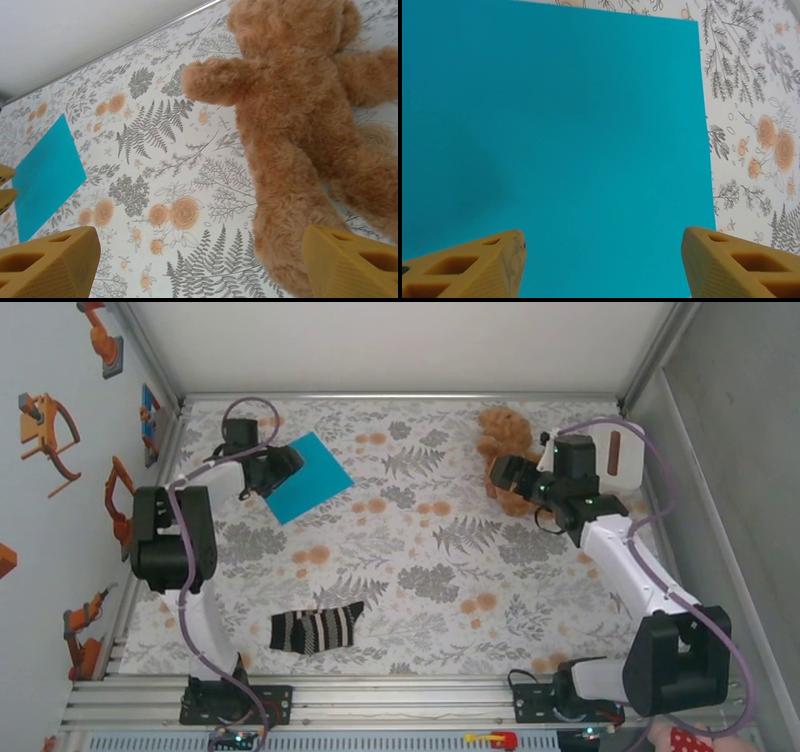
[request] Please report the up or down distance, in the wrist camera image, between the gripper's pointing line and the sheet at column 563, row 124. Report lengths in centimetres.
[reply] up: 3.0
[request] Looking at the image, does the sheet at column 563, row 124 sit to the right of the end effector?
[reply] nope
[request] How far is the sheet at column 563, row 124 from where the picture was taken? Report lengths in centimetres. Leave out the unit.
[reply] 12.2
